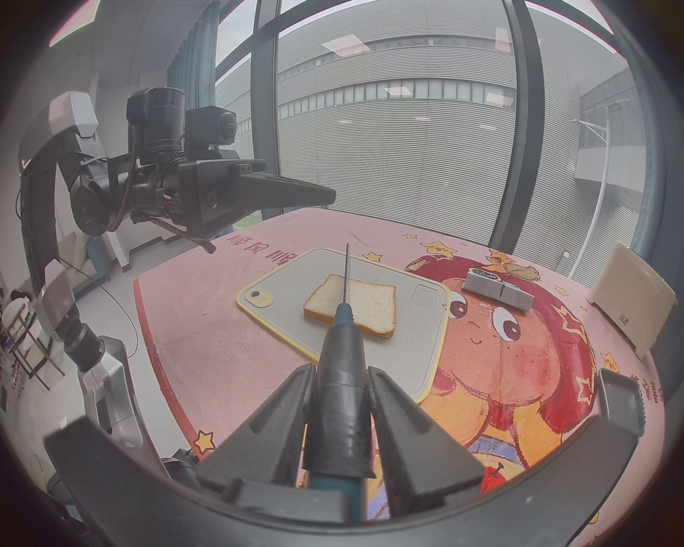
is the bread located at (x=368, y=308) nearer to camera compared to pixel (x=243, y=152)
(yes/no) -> Yes
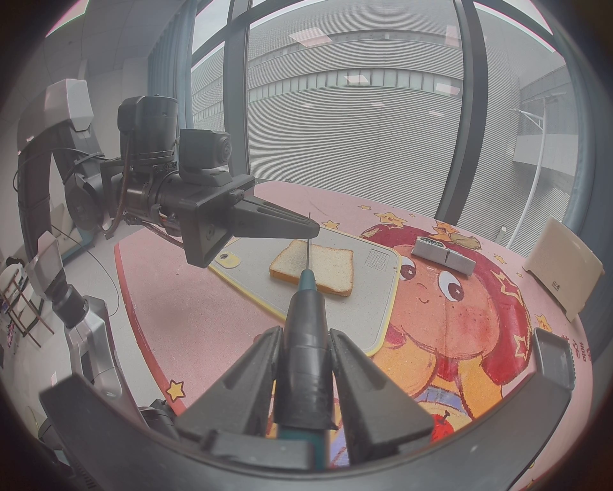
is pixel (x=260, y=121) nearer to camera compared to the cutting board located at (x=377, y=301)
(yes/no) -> No
